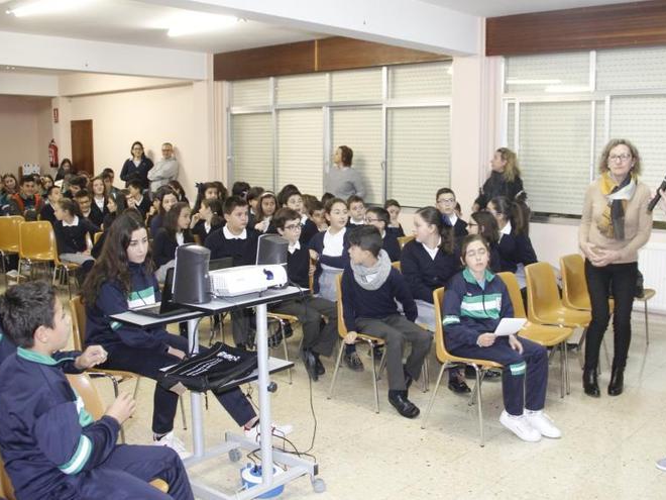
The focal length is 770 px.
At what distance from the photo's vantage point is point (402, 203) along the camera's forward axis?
8.66 metres

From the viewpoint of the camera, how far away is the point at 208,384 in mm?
2994

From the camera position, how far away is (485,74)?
24.5 ft

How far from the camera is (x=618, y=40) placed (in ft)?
21.5

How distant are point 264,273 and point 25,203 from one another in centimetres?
849

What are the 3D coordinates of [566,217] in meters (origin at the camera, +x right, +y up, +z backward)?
(2.23, 0.31, -7.26)

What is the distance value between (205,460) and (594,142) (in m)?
4.94

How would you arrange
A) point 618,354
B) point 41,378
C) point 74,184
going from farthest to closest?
point 74,184 > point 618,354 > point 41,378

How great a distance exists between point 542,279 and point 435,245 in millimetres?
736

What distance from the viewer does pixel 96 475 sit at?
246cm

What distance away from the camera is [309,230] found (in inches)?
254

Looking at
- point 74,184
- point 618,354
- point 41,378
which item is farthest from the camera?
point 74,184

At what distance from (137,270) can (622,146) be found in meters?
2.77

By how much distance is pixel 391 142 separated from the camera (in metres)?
8.65

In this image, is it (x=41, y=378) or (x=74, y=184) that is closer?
(x=41, y=378)

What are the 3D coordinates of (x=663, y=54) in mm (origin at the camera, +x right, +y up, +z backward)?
(2824, 1673, -6476)

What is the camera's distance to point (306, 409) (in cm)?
448

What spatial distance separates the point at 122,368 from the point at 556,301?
112 inches

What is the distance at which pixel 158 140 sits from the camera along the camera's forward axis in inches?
469

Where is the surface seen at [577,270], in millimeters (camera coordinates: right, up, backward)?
(1710, -141, -5319)

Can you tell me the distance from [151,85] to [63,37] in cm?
258

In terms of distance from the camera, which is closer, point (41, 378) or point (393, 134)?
point (41, 378)

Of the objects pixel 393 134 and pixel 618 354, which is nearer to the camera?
pixel 618 354
